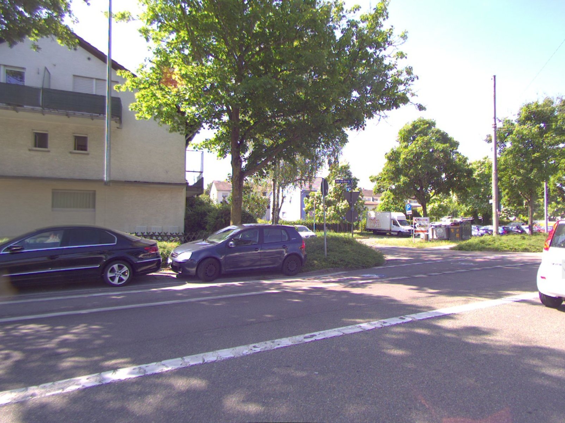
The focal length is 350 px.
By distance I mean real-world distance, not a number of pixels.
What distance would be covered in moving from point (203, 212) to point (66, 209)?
6421 mm

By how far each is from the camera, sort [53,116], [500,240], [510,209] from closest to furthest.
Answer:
[53,116], [500,240], [510,209]

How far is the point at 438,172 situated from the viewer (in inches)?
1219

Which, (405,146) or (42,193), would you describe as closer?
(42,193)

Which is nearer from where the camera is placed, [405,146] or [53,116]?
[53,116]

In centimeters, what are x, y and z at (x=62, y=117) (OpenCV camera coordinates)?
(-1004, -413, 1599)

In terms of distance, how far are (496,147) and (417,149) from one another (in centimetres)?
546

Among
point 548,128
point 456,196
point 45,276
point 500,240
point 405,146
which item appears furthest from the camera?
point 456,196

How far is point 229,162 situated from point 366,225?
38656mm

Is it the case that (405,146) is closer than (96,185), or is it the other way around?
(96,185)

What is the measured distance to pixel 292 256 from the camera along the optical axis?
1070 cm

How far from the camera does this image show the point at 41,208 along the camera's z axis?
16055mm

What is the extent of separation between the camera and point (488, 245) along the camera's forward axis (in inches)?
816

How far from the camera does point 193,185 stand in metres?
19.7

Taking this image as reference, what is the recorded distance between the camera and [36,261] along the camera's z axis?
7.49m

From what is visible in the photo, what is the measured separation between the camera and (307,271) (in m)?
10.9

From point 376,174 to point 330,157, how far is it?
7206 mm

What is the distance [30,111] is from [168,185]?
21.1 ft

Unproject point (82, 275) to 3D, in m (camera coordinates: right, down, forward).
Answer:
(-4.60, 1.42, 8.01)

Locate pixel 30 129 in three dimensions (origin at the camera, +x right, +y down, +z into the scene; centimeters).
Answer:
(-1158, -364, 1606)

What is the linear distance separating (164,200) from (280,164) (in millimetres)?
6340

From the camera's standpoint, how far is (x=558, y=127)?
22944 mm

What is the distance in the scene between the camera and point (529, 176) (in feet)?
73.1
